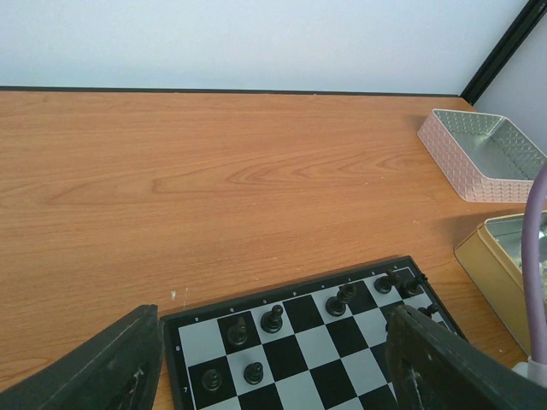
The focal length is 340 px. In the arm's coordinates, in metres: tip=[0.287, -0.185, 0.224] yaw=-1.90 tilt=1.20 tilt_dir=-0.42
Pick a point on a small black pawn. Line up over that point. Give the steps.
Small black pawn: pixel (335, 307)
Where the gripper would land: below the picture
Gap right in the picture ~ 0.103 m
Gap up in the picture ~ 0.108 m
Picture right, in the arm's axes = (cos(yaw), sin(yaw)) = (cos(-1.90), sin(-1.90)) = (-0.323, -0.946)
Picture up, in the arm's axes = (-sin(yaw), cos(yaw)) = (0.946, -0.323)
Move = gap right * picture right + gap up * picture up = 0.103 * (-0.323, -0.946) + 0.108 * (0.946, -0.323) = (0.069, -0.132) m
New position = tip + move = (0.287, -0.185) + (0.069, -0.132) = (0.356, -0.317) m
Distance to move = sqrt(0.069**2 + (-0.132)**2) = 0.149 m
Already lined up (within 0.02 m)? 0.149 >= 0.02, so no
